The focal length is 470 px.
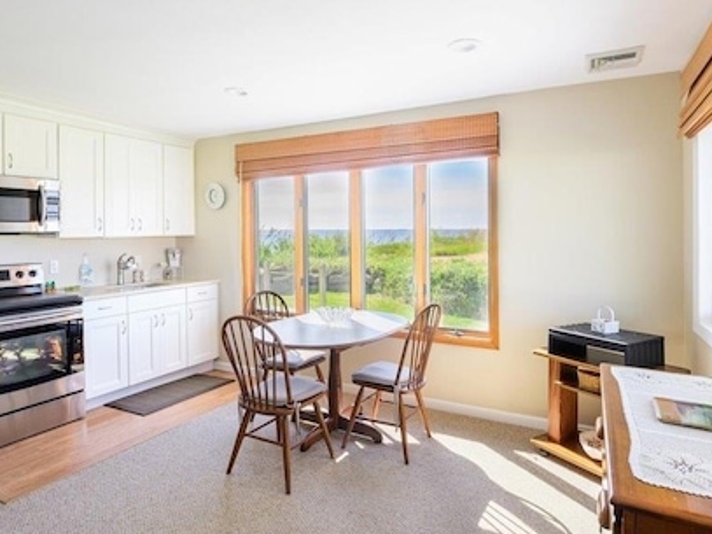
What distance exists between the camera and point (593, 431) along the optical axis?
300 cm

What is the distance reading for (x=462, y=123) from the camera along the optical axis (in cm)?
338

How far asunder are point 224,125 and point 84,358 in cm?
222

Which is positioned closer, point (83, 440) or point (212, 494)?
point (212, 494)

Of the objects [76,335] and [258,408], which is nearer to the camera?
[258,408]

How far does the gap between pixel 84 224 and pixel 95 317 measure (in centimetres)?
80

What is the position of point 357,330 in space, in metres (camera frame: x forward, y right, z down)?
(3.12, 0.02, 0.40)

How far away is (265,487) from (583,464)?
178cm

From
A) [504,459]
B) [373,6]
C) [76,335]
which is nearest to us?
[373,6]

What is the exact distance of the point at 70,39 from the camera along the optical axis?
2.31 meters

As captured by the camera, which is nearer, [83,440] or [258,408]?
[258,408]

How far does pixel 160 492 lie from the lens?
2.62 m

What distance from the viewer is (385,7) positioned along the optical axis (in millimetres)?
1965

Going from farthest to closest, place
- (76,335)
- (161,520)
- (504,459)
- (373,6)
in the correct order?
1. (76,335)
2. (504,459)
3. (161,520)
4. (373,6)

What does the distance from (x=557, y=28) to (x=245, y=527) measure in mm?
2814

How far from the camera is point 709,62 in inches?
80.3

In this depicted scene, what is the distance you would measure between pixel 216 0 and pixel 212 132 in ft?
8.81

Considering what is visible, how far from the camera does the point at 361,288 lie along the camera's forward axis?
4055 mm

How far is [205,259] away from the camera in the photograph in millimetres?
4876

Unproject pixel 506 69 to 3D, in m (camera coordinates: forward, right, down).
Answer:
(2.74, 0.92, -1.21)

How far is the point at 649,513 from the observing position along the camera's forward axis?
1.05m

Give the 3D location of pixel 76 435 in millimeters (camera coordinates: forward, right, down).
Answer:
(3373, -1927, 1142)

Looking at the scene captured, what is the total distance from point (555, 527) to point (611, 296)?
1.50 meters
